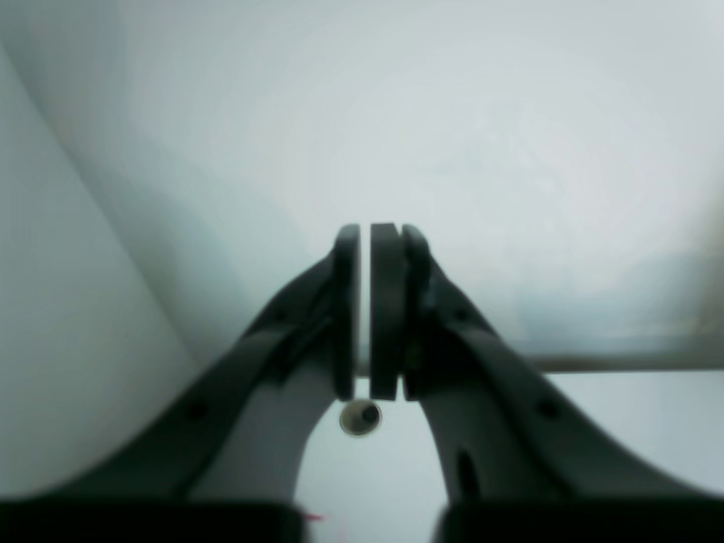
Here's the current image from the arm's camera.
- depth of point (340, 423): 64.8 centimetres
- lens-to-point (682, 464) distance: 49.6 centimetres
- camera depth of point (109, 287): 70.6 centimetres
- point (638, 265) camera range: 58.1 centimetres
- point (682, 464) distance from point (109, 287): 88.5 centimetres
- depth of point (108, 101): 59.1 centimetres
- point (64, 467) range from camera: 61.1 centimetres
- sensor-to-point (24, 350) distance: 57.9 centimetres
